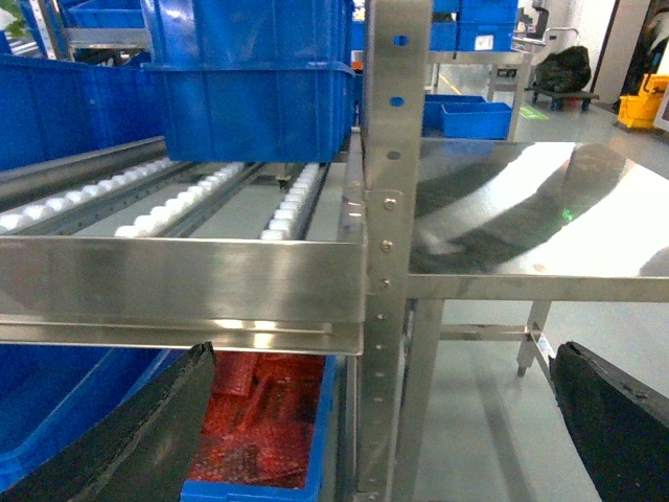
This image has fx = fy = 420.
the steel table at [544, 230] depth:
0.63 meters
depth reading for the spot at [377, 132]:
0.38 meters
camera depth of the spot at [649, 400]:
0.08 meters
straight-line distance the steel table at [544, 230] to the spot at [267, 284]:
0.48 meters
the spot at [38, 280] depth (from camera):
0.32 meters
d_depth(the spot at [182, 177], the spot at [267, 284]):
0.52 meters
